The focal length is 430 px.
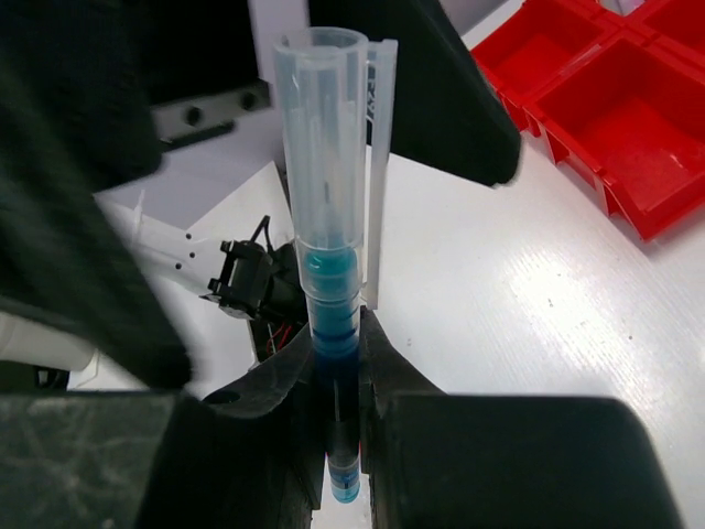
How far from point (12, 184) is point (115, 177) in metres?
0.067

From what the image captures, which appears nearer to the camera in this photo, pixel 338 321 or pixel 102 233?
pixel 102 233

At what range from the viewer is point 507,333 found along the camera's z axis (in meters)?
0.450

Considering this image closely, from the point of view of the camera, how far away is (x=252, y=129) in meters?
0.729

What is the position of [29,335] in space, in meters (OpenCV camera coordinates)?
(-0.607, 0.135, 0.780)

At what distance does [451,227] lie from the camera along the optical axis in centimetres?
53.8

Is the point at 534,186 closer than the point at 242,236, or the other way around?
the point at 534,186

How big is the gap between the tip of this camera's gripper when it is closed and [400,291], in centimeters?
39.6

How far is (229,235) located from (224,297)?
11.68 inches

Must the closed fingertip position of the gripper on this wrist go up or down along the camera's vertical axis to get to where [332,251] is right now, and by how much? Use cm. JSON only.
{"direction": "up", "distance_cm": 2.1}

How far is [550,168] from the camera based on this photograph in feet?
1.632

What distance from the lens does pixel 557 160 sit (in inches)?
19.24

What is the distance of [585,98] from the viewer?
1.522ft

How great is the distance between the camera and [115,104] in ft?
0.357

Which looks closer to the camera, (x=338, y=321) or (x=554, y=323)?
(x=338, y=321)

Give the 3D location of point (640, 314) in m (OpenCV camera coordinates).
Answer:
(0.255, 0.049, 0.392)

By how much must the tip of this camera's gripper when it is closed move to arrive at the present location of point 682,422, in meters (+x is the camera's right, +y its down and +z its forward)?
(0.266, 0.112, 0.198)

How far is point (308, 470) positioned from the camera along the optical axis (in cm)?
6.5

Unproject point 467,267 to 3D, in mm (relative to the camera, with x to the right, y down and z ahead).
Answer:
(123, 7, 505)

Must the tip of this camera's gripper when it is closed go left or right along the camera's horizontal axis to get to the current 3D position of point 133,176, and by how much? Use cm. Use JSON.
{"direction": "left", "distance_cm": 5.8}

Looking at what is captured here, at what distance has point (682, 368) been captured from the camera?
14.17 inches

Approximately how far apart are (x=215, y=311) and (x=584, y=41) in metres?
0.640

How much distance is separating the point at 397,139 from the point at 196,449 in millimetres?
109

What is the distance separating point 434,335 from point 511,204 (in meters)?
0.178

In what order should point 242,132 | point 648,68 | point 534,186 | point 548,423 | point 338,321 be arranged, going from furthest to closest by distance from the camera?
point 242,132, point 534,186, point 648,68, point 338,321, point 548,423

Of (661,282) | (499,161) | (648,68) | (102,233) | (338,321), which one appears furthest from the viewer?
(648,68)

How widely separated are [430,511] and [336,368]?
6.7cm
